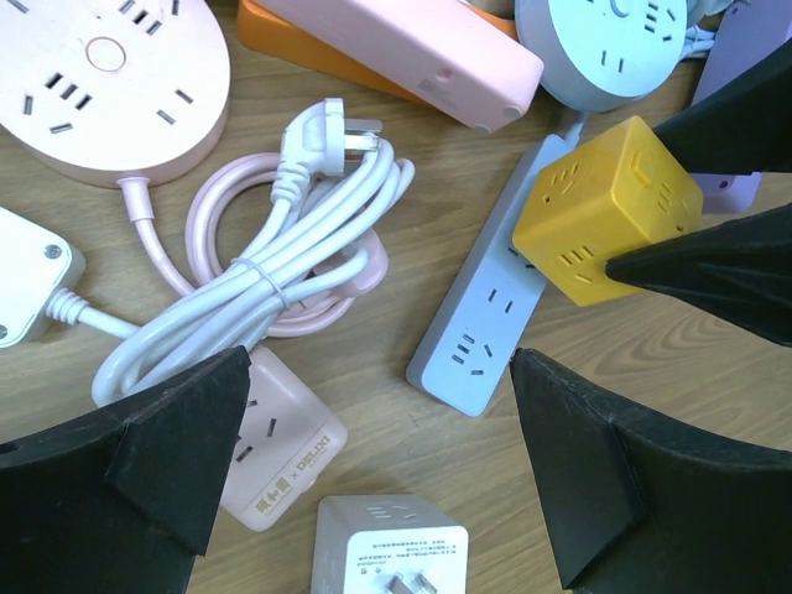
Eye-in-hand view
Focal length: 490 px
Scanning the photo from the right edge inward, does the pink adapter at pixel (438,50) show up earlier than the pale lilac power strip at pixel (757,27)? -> no
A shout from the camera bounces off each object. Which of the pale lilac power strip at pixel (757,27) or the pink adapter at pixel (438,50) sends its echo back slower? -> the pale lilac power strip
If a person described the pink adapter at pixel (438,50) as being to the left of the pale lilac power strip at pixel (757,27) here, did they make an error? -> no
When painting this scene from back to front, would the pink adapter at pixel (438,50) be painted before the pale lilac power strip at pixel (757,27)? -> no
